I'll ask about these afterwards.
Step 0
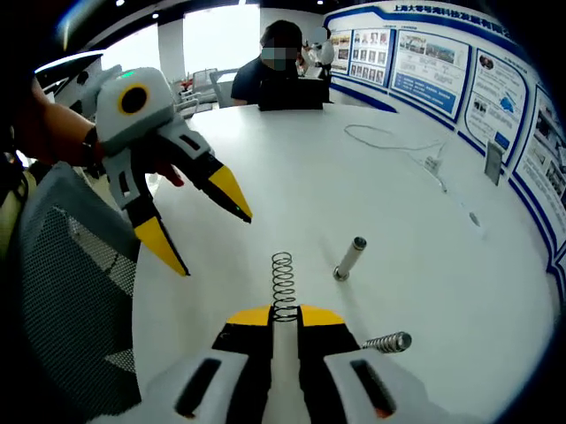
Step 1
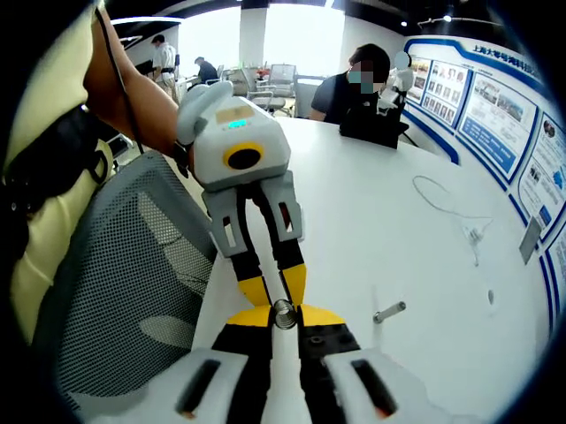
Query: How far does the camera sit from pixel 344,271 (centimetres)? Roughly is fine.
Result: around 25 cm
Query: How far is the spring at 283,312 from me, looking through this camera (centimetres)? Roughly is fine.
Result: around 11 cm
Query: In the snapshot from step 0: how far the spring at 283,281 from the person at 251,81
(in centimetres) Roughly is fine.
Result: around 96 cm
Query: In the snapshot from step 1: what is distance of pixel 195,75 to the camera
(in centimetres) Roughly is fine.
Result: around 277 cm
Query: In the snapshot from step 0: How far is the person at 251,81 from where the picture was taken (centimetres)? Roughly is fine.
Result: around 74 cm
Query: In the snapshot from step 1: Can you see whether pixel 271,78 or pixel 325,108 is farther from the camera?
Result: pixel 271,78
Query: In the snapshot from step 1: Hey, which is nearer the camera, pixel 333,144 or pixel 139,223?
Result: pixel 139,223
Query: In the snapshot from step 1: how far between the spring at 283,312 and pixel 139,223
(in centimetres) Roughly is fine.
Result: around 18 cm
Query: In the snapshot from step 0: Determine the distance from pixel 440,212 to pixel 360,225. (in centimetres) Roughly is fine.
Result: around 19 cm
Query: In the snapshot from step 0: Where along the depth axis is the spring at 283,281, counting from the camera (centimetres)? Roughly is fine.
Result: around 17 cm
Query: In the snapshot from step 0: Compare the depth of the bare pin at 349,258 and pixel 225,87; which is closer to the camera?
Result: the bare pin at 349,258
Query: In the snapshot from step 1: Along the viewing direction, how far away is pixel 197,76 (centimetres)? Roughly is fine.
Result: around 256 cm
